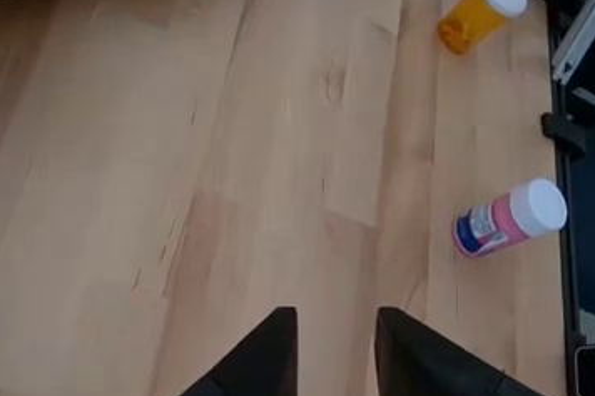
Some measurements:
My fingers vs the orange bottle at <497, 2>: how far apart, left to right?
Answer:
15.8 centimetres right
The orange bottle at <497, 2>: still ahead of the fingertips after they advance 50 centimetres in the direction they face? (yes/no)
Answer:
no
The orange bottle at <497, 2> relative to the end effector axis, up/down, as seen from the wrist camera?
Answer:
9.2 centimetres up
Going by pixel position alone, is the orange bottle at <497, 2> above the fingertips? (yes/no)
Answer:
yes
